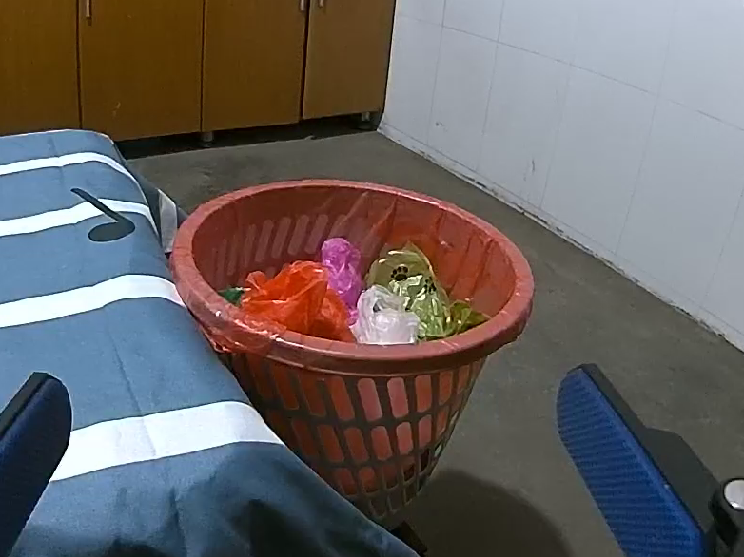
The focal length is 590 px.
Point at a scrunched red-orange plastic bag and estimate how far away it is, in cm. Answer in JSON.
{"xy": [293, 298], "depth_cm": 38.5}
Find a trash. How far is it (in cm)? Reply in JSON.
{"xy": [382, 319], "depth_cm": 47.9}
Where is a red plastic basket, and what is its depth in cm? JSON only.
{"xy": [372, 418], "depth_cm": 37.3}
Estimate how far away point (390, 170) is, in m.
1.982
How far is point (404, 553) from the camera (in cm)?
35.5
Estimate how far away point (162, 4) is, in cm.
173.6
